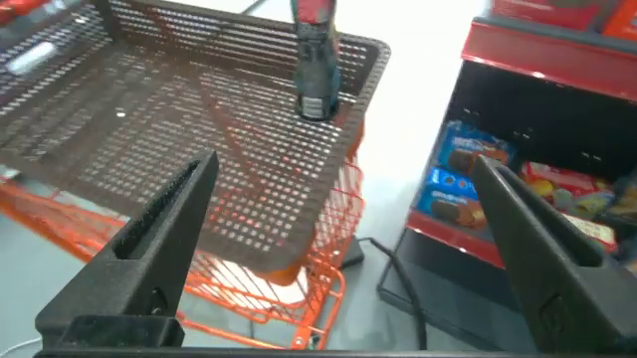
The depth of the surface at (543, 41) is 34.7 cm.
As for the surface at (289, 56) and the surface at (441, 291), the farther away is the surface at (441, 291).
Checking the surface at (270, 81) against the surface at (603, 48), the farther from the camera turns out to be the surface at (270, 81).
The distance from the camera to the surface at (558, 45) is 34.3 cm.
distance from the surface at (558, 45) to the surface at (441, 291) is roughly 80.0 cm
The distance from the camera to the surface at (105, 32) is 56.1 cm.
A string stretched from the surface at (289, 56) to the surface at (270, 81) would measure 5.1 cm.
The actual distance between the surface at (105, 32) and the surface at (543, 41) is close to 65.8 cm.
